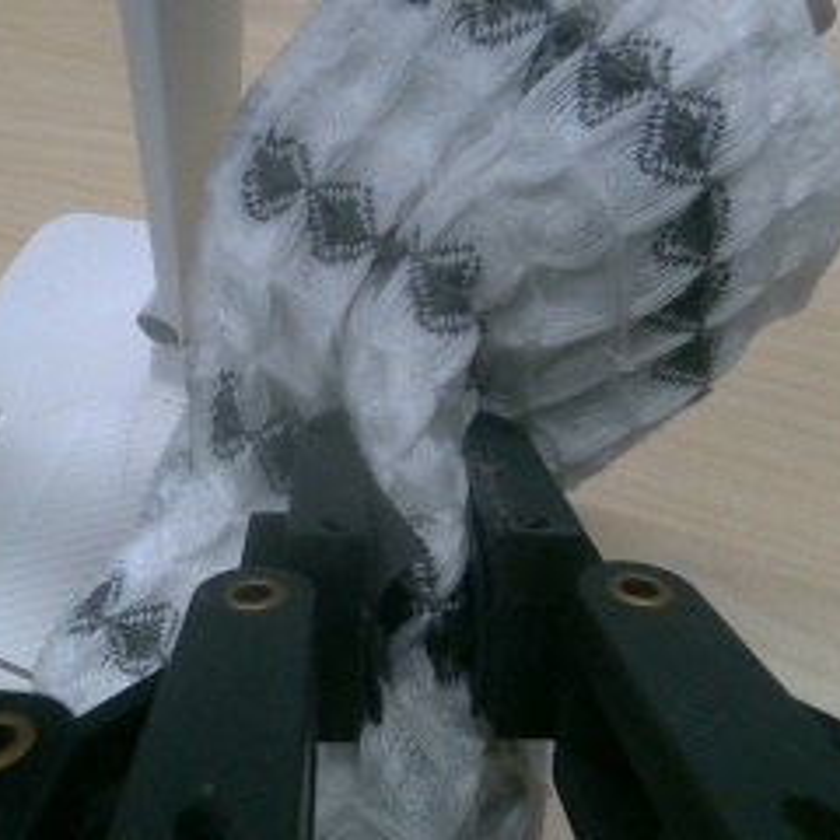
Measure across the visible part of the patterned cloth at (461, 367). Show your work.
Real size ≈ 6.0 cm
Opposite edges: (204, 235), (624, 451)
Apparent size = √((624 - 204)² + (451 - 235)²) = 472 px
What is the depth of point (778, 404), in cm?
22.9
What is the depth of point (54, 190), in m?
0.336
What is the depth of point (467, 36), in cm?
8.1
